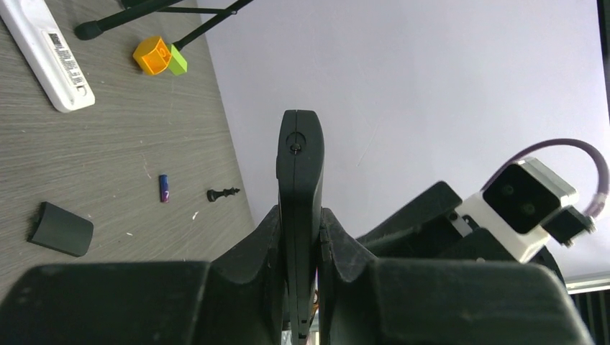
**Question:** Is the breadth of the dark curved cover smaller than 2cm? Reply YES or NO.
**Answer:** NO

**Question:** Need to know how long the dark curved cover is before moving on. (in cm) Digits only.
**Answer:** 5.4

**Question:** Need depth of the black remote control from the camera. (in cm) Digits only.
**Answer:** 9.0

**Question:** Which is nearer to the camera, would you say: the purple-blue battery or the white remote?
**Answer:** white remote

